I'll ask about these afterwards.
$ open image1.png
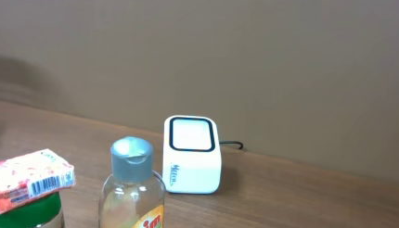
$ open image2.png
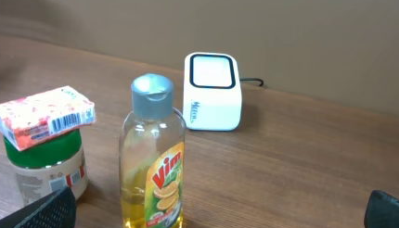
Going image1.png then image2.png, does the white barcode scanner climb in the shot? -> yes
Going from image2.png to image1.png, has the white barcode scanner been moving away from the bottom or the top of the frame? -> the top
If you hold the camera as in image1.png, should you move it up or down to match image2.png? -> down
